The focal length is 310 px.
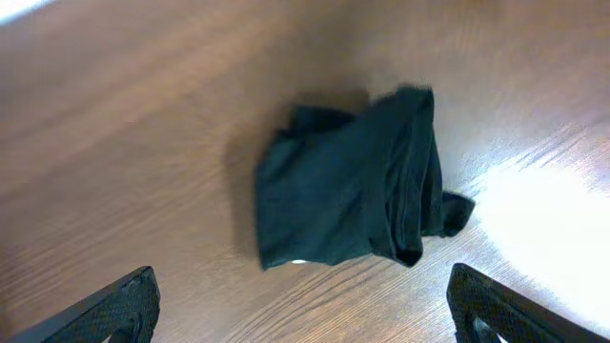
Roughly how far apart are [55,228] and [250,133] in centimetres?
21.7

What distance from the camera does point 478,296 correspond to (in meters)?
0.08

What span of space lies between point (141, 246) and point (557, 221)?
1.568ft

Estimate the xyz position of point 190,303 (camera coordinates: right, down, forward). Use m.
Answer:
(-0.121, 0.137, 0.320)

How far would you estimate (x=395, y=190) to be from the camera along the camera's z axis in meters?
0.32

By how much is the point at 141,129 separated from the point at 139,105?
0.03 metres

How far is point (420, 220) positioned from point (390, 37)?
21.0 centimetres

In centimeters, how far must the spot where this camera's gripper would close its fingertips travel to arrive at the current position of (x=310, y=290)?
25.8

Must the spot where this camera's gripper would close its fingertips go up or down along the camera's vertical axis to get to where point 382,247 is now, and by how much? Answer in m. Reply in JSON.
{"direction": "down", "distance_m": 0.044}

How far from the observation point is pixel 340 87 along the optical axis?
347 millimetres

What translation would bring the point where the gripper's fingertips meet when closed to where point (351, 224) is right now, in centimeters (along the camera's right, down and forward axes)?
(4.7, 2.0, 22.4)

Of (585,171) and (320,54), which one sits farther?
(585,171)

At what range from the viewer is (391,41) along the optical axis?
1.166ft

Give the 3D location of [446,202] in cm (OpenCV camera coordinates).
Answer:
(15.4, 3.4, 34.0)

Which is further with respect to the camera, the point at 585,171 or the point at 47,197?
the point at 585,171

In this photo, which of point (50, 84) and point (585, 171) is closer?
point (50, 84)

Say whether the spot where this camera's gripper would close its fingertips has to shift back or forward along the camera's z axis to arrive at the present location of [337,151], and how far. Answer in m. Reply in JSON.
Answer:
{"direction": "forward", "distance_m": 0.226}

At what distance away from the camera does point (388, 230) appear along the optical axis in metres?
0.32

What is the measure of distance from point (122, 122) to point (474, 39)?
409mm

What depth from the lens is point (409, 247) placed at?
1.079ft

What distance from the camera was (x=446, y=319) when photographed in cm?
35.2

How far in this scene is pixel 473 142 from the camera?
0.36 m

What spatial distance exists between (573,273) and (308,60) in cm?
40.7

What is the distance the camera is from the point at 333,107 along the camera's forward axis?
34.5 cm

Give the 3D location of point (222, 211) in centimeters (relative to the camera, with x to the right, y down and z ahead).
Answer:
(-8.9, 4.2, 32.8)
